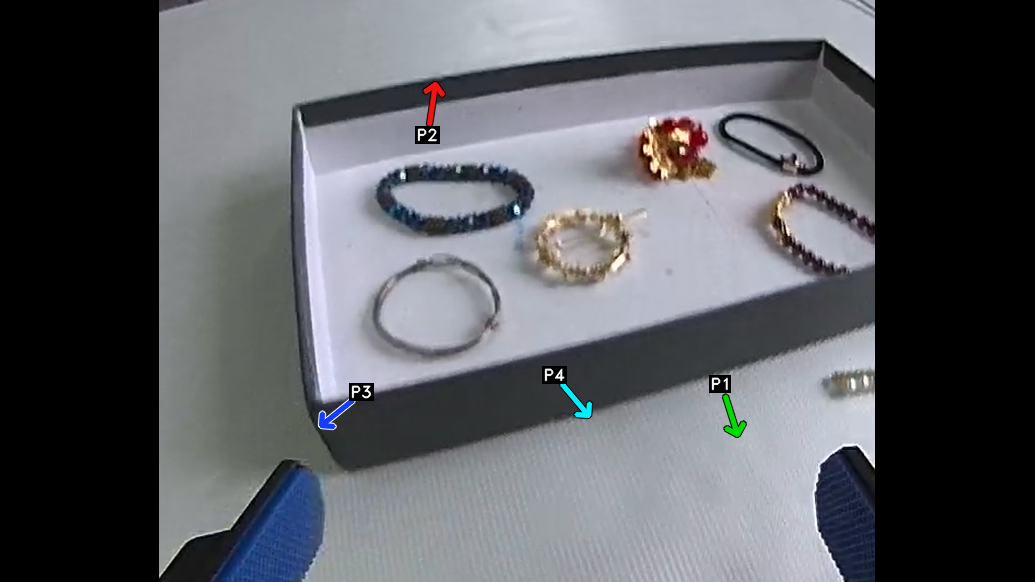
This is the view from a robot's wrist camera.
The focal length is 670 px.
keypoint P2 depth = 0.302 metres
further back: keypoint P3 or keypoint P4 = keypoint P4
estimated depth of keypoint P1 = 0.215 metres
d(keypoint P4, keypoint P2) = 0.171 metres
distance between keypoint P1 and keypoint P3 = 0.134 metres
